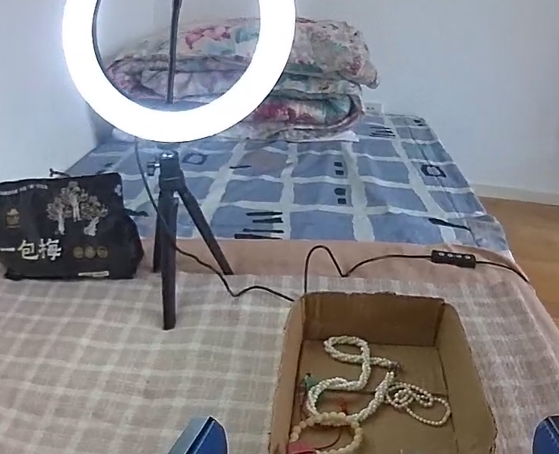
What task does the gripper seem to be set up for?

It seems to be set up to pick up or sort the beaded jewellery in the cardboard box.

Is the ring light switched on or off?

It is switched on and glowing bright white.

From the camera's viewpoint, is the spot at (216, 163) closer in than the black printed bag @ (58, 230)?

no

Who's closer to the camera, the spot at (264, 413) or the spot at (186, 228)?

the spot at (264, 413)

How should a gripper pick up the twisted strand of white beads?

Grip it gently and lift it slowly so that it doesn't snag on the other strands or break.

